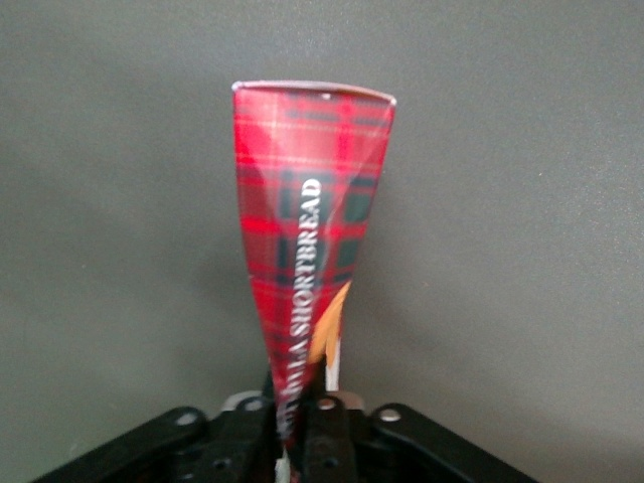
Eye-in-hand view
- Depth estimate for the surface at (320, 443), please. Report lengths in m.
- 0.092 m
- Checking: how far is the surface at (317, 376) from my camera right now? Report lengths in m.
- 0.123 m
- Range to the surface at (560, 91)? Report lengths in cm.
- 18.7 cm
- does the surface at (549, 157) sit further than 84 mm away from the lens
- yep
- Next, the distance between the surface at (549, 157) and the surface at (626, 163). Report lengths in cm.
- 3.9 cm
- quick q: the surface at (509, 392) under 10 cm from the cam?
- nope
